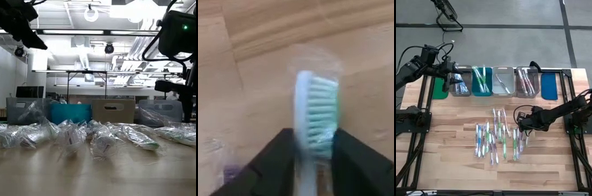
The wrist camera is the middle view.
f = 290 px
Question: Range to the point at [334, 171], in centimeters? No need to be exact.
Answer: ~9 cm

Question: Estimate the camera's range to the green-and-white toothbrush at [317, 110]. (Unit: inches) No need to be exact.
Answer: ~4 in

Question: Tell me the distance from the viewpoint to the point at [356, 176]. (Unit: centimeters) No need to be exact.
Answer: ~7 cm

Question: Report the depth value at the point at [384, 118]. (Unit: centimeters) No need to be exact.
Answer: ~10 cm

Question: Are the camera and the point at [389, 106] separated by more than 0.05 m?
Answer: yes

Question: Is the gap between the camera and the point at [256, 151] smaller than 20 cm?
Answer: yes

